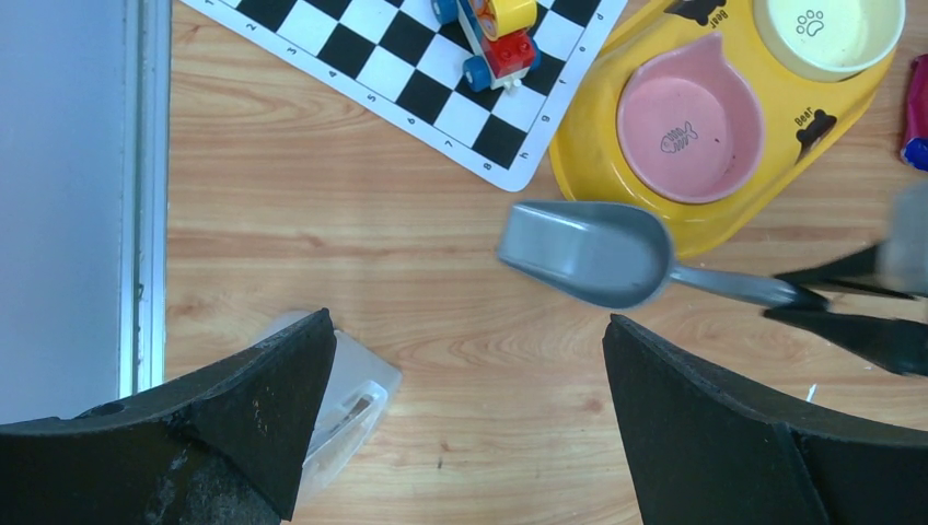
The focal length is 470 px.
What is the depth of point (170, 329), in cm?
36.3
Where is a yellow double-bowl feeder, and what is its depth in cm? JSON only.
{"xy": [591, 164], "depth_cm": 38.8}
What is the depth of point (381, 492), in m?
0.378
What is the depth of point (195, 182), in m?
0.372
